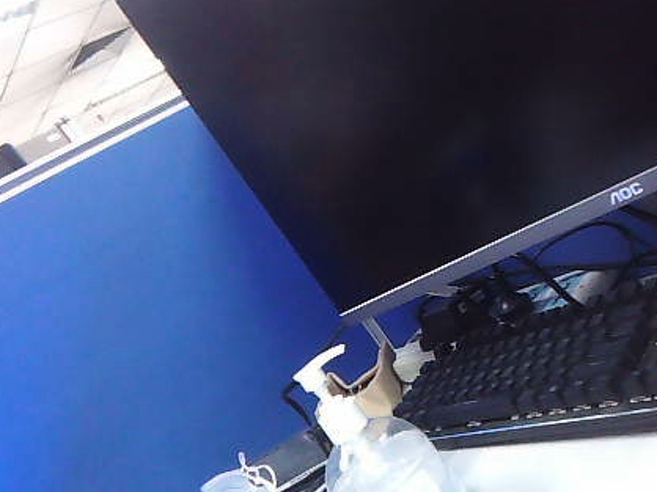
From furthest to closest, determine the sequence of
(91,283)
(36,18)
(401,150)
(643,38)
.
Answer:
(36,18), (91,283), (401,150), (643,38)

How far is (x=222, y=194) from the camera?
946 mm

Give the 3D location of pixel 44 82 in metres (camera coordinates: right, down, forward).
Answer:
(-1.756, -1.010, 4.709)

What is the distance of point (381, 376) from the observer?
813mm

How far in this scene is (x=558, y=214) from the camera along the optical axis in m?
0.521

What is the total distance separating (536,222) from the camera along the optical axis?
0.536m

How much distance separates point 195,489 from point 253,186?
14.30 inches

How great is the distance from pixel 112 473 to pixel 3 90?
13.822 ft

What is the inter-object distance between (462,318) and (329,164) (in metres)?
0.250

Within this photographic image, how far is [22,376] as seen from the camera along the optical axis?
736mm

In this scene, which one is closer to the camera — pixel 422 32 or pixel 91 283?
pixel 422 32

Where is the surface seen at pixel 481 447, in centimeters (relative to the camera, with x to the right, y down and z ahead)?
(13.2, 17.3, 59.9)

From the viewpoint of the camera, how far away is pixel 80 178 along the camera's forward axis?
835 millimetres

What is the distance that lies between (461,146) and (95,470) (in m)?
0.503

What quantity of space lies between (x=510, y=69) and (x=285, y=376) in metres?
0.549

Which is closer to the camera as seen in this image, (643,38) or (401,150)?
(643,38)

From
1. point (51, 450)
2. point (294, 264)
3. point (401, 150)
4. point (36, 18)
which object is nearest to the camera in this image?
point (401, 150)

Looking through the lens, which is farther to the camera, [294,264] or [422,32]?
[294,264]

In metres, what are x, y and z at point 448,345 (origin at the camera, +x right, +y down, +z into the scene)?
(0.130, 0.108, 0.764)

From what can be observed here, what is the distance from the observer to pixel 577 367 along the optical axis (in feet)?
1.710

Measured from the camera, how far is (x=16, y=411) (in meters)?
0.723

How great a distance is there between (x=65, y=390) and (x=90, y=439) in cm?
5.7

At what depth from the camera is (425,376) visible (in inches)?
28.58
